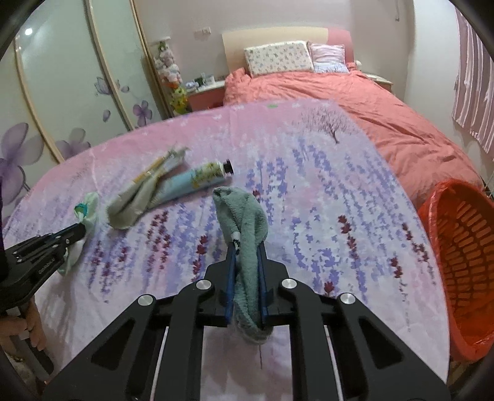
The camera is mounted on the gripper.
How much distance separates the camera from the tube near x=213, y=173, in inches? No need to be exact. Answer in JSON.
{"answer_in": 8}

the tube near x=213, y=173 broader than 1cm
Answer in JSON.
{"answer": true}

